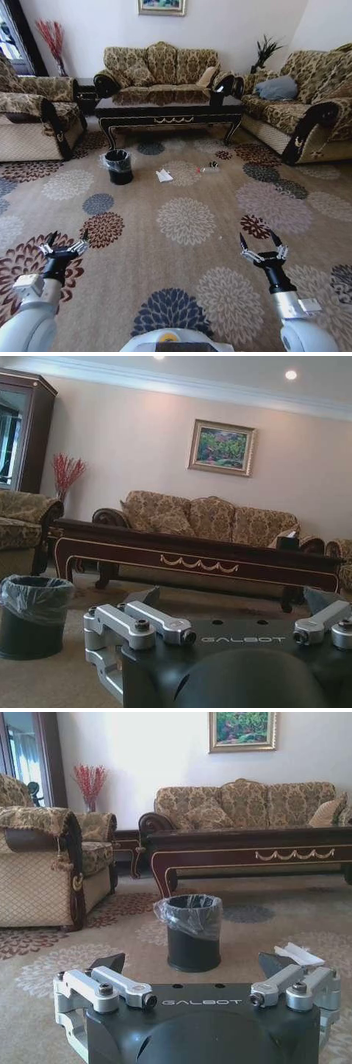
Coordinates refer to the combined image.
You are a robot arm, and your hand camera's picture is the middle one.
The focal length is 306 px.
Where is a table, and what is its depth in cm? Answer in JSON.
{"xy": [197, 553], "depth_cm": 178.1}
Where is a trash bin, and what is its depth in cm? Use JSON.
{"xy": [33, 614], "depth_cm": 107.8}
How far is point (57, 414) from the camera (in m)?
3.865
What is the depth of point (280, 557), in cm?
179.1
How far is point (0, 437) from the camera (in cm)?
348.9
